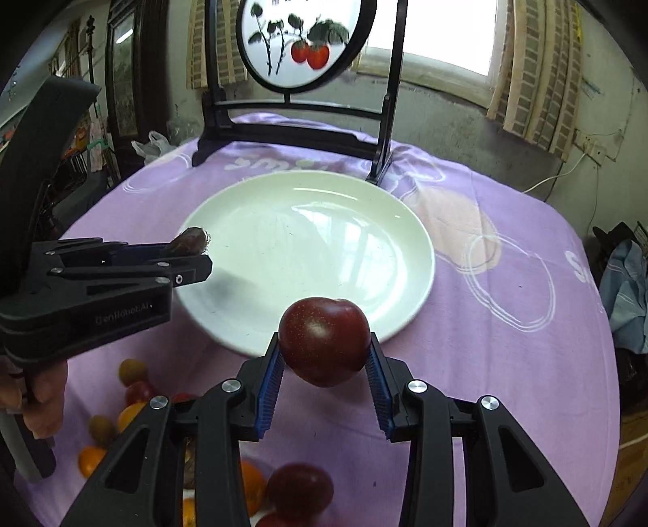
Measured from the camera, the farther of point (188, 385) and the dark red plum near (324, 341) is point (188, 385).
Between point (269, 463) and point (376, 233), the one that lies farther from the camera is point (376, 233).
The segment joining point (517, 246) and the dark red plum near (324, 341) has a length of 33.3 cm.
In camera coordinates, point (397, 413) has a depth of 6.5 cm.
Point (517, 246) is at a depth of 27.4 cm.
